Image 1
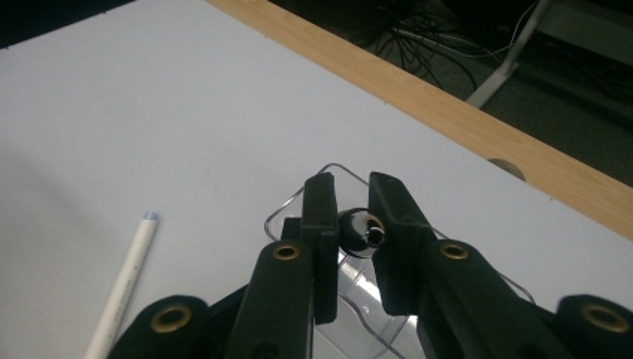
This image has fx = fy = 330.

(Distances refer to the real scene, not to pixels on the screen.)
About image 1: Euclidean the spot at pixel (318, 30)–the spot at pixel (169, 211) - 36cm.
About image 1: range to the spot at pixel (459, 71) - 164cm.
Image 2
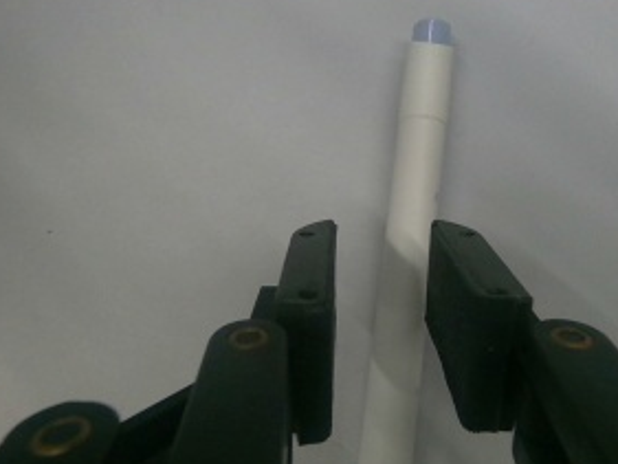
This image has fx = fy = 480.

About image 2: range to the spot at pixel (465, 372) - 7cm.
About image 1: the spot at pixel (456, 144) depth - 36cm.
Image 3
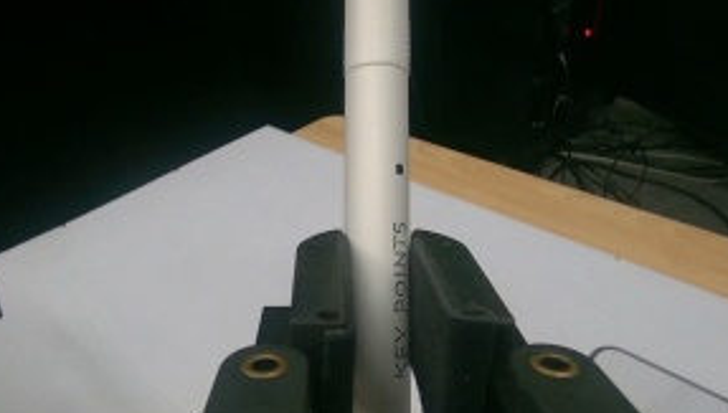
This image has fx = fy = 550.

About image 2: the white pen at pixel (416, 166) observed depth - 12cm.
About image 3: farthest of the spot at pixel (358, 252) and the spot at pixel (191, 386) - The spot at pixel (191, 386).
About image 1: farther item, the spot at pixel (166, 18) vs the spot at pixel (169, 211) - The spot at pixel (166, 18).
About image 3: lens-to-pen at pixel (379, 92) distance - 9cm.
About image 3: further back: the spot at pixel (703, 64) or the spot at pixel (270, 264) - The spot at pixel (703, 64).
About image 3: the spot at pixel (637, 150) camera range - 195cm.
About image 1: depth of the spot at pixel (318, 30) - 50cm.
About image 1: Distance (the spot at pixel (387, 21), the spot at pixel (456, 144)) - 158cm.
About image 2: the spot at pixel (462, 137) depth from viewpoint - 13cm.
